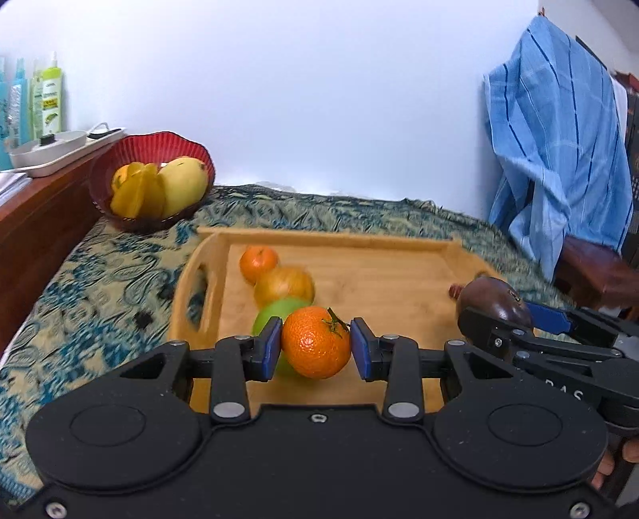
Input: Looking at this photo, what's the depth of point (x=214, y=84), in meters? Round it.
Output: About 0.55 m.
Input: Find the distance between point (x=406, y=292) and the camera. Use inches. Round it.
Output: 13 in.
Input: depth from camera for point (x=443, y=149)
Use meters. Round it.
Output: I'd estimate 0.70 m.
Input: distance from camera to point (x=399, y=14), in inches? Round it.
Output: Point (x=399, y=14) sits about 20 in away.
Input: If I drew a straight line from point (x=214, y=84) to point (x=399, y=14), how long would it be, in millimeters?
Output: Somewhere around 455 mm.
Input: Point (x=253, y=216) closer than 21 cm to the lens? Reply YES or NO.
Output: NO
